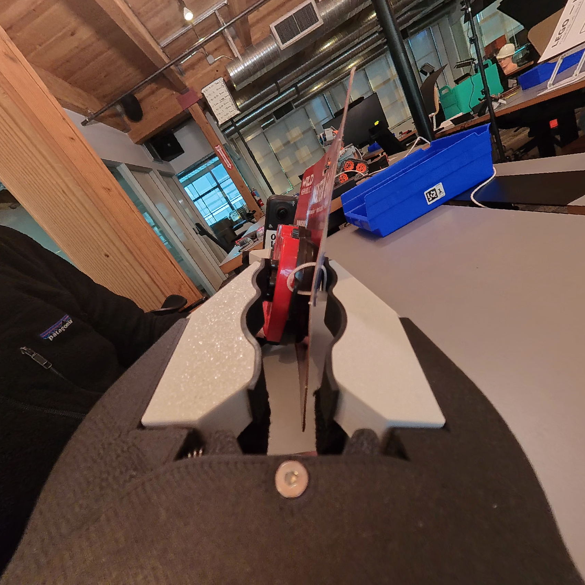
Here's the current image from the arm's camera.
If I'm looking through this camera, how far away is the spot at pixel x=85, y=232?
[A] 0.341 m [B] 0.738 m
[B] 0.738 m
I'm wondering how far the spot at pixel x=40, y=428 is from the spot at pixel x=181, y=0.
[A] 4.602 m [B] 2.551 m
[A] 4.602 m
Find the distance between the spot at pixel x=163, y=18 and the camera.
[A] 3.387 m [B] 1.799 m
[A] 3.387 m
